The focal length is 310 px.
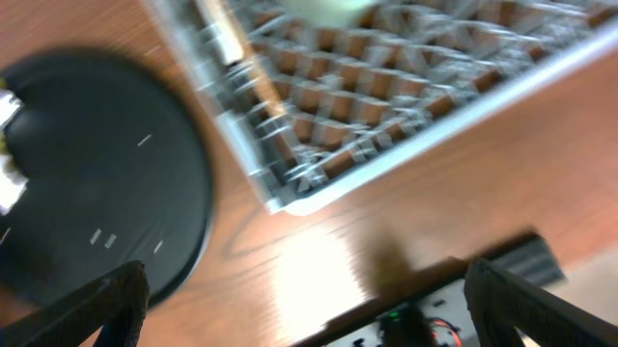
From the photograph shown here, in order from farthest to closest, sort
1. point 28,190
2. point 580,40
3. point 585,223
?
point 28,190, point 585,223, point 580,40

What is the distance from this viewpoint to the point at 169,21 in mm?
328

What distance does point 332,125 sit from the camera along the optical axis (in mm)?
380

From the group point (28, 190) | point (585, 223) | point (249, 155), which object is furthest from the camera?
point (28, 190)

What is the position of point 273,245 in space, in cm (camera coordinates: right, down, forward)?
(-4.3, 9.7, 41.4)

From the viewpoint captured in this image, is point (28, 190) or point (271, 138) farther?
point (28, 190)

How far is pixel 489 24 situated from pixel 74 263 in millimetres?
611

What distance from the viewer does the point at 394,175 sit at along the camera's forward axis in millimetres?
393

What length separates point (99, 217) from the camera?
42.1 cm

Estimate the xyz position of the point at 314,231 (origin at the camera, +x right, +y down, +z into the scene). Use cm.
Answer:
(1.1, 7.8, 40.8)

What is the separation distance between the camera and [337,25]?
307 millimetres

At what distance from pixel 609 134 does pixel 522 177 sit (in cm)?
10.8

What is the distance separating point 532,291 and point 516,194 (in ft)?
1.236

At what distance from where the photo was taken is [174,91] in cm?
40.1

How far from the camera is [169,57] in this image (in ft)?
1.301

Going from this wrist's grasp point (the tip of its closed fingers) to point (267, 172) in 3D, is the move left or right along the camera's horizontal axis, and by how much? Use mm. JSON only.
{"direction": "left", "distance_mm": 39}

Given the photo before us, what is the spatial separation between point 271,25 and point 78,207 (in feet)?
1.156

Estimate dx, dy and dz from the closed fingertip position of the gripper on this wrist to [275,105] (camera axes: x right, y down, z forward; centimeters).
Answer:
(-3.6, -11.5, 28.0)

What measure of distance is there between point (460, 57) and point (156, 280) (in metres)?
0.477

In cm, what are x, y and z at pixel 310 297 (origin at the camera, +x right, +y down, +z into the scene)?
(0.6, 16.8, 41.9)

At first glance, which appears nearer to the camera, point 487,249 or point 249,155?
point 249,155

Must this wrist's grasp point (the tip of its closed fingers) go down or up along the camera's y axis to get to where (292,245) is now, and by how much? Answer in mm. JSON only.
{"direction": "down", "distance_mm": 61}

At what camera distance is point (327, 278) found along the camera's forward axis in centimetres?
41.4

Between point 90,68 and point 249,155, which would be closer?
point 249,155

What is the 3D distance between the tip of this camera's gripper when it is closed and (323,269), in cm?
33.2

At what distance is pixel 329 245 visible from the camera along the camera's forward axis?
1.341ft

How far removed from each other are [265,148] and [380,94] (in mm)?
154
